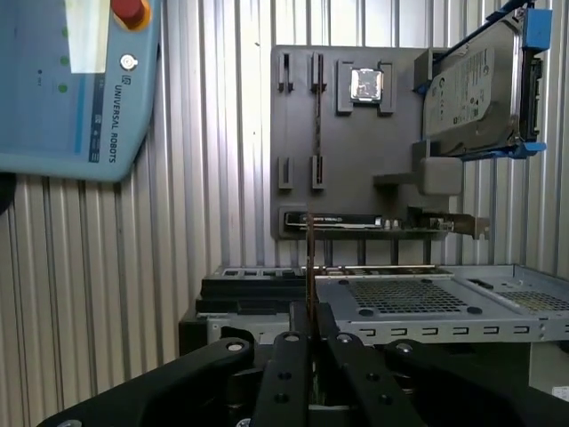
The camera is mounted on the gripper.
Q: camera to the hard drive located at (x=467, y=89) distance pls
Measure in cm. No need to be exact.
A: I'd say 31 centimeters.
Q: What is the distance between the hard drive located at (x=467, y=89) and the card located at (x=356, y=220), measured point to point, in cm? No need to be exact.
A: Best guess: 15 centimeters.
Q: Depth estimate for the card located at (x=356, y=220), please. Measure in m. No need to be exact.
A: I'd say 0.33 meters.
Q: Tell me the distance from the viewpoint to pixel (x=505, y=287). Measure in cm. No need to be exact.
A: Its depth is about 37 centimeters.
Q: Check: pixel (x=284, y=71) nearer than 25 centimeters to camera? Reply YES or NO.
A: NO.
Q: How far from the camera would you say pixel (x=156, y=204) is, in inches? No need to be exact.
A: 16 inches from the camera.
